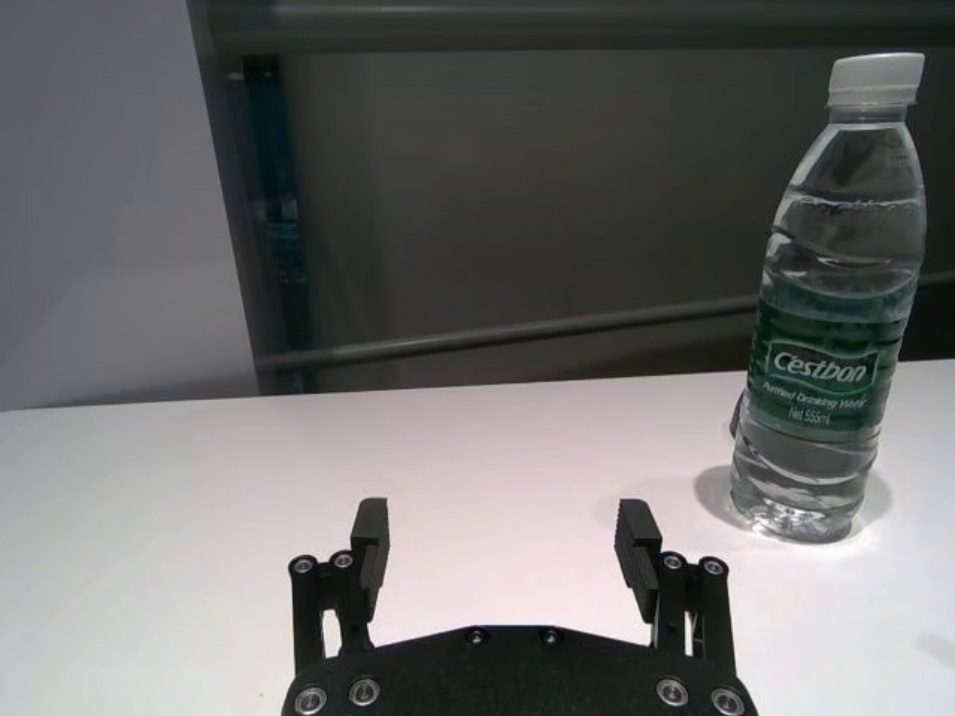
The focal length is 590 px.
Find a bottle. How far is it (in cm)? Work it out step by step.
Position in the image: (830, 343)
Endpoints: (782, 538), (887, 54)
Size in the image = sqrt((887 - 782)**2 + (538 - 54)**2) = 495 px
Real size ~ 21.1 cm
Depth = focal length * real size / size in the image = 590 * 21.1 / 495 = 25.1 cm
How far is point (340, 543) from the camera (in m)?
0.292
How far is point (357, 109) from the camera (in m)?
0.708
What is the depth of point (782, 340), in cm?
25.6
